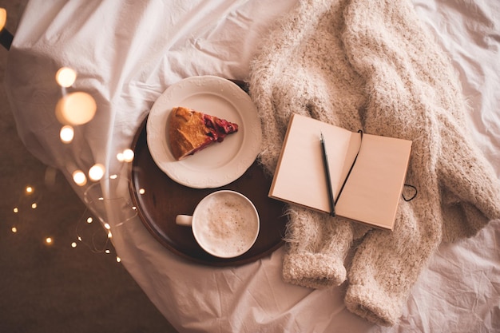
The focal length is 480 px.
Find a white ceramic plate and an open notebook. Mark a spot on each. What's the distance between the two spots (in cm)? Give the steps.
White ceramic plate: at (216, 153), depth ≈ 86.6 cm
Open notebook: at (343, 151), depth ≈ 86.1 cm
Difference across the image ≈ 22.5 cm
Depth difference = 86.6 − 86.1 = 0.5 cm
Distance = √(difference across the image² + depth difference²) = √(22.5² + 0.5²) = 22.5 cm
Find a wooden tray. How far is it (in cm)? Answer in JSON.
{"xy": [186, 200], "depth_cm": 83.1}
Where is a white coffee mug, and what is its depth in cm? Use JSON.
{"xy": [224, 223], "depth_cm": 79.7}
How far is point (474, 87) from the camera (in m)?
0.94
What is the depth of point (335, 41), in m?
0.94
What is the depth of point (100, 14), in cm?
86.3
